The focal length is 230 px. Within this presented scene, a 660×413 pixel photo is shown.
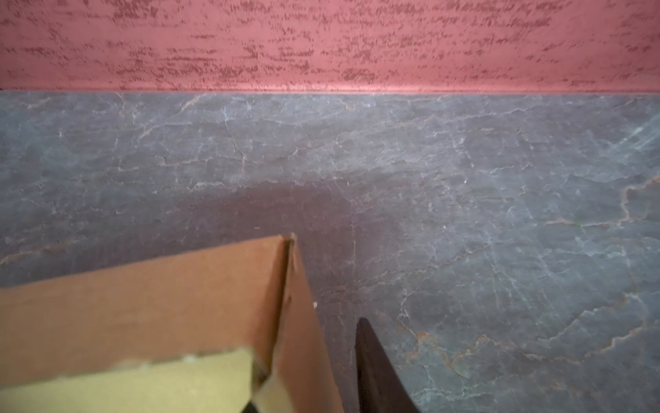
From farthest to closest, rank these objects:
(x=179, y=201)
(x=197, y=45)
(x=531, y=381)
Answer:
(x=197, y=45)
(x=179, y=201)
(x=531, y=381)

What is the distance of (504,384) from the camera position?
176 millimetres

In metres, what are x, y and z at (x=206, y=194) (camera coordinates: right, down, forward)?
(-0.144, -0.006, 0.279)

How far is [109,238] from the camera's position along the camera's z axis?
26.0 cm

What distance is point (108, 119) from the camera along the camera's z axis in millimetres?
360

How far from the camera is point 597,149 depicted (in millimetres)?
272

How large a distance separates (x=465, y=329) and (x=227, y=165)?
0.30m

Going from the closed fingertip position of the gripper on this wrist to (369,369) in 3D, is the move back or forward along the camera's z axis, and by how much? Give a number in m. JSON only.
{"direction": "back", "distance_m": 0.026}

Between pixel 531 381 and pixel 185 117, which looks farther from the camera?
pixel 185 117

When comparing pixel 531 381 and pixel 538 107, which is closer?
pixel 531 381

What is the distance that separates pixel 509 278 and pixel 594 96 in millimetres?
295

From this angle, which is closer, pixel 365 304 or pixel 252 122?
pixel 365 304

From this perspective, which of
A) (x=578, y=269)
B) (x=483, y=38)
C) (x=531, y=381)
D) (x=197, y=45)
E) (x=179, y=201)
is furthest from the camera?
(x=197, y=45)

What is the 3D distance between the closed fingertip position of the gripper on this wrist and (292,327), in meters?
0.03

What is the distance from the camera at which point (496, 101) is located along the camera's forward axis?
1.050 feet

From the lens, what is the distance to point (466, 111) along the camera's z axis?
1.034ft

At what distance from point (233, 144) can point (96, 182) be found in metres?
0.18

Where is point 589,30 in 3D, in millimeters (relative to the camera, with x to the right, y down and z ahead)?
(321, -194, 281)

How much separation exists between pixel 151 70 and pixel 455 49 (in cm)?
47.3

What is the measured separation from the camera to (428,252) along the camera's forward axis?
0.750 ft

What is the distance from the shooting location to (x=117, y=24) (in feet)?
1.09

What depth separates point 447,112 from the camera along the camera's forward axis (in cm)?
31.7

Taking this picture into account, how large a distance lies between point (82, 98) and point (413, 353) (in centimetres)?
59.4

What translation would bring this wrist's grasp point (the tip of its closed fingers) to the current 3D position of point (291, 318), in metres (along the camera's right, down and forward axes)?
(-0.009, -0.018, -0.026)

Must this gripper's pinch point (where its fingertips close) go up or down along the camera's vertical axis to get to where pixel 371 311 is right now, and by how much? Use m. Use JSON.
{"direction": "down", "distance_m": 0.042}

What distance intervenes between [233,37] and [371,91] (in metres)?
0.21

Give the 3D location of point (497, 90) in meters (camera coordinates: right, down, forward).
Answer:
(0.262, -0.157, 0.354)
